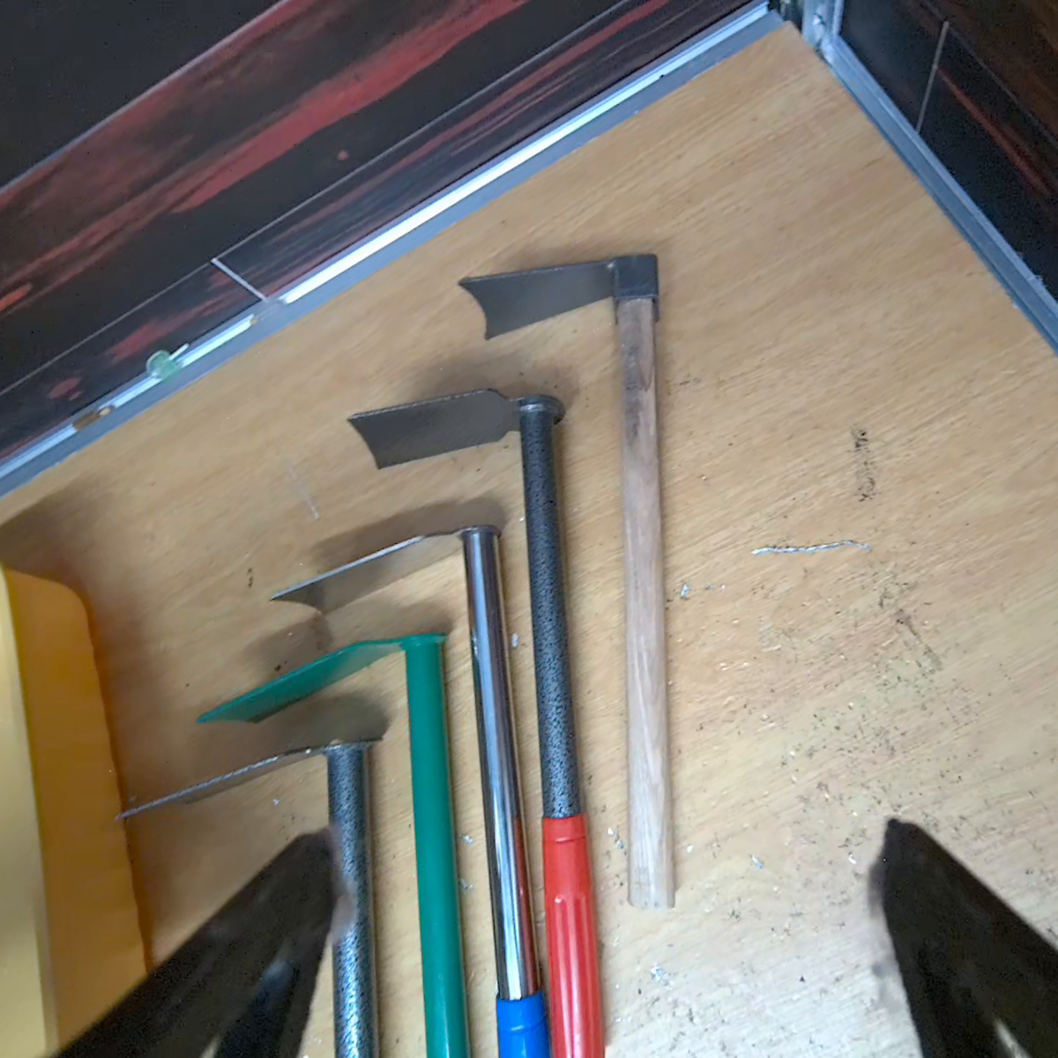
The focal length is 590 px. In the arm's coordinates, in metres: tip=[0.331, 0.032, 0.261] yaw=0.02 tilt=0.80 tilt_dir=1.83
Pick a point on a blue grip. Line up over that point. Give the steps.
Blue grip: at (520, 1016)
Going straight down, the gripper lands at: (705, 767)
Offset right in the image ~ -0.097 m
Offset up in the image ~ -0.113 m
Image right, in the arm's axes = (cos(yaw), sin(yaw)) = (cos(0.02), sin(0.02)) = (1.000, 0.020)
Image up, in the arm's axes = (-sin(yaw), cos(yaw)) = (-0.020, 1.000)
Move = offset right * image right + offset up * image up = -0.097 * (1.000, 0.020) + (-0.113) * (-0.020, 1.000) = (-0.095, -0.115) m
Target = tip + move = (0.331, 0.032) + (-0.095, -0.115) = (0.236, -0.083) m
Distance to move = sqrt((-0.095)**2 + (-0.115)**2) = 0.149 m
Already lined up (within 0.02 m)? 0.149 >= 0.02, so no
